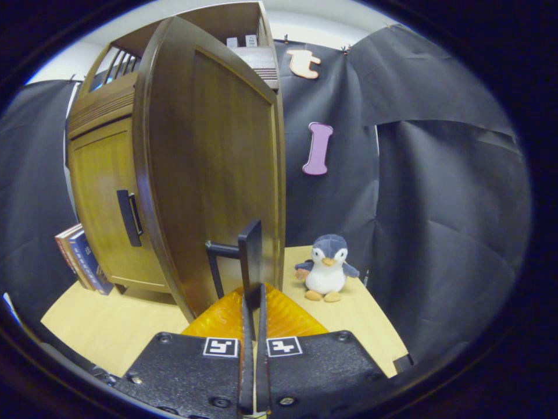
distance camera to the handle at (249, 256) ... 10.7 centimeters
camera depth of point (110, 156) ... 27.8 centimeters
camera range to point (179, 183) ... 10.9 centimeters
